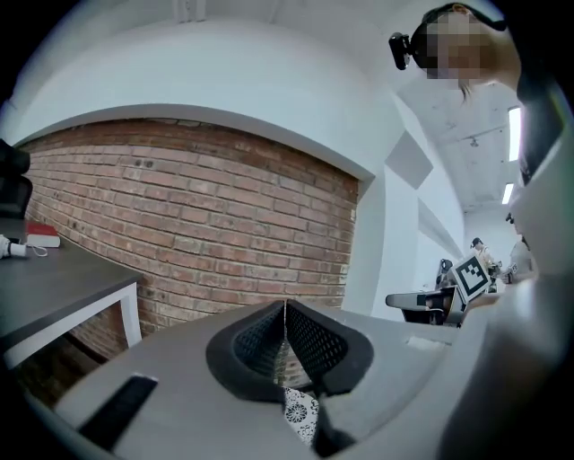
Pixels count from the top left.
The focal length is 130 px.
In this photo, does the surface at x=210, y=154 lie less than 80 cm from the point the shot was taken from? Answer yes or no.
Yes.
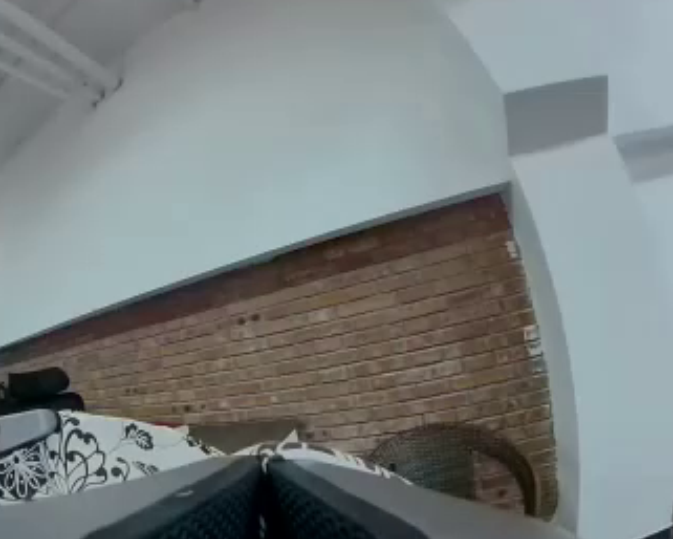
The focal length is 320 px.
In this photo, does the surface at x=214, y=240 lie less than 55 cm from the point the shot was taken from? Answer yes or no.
No.
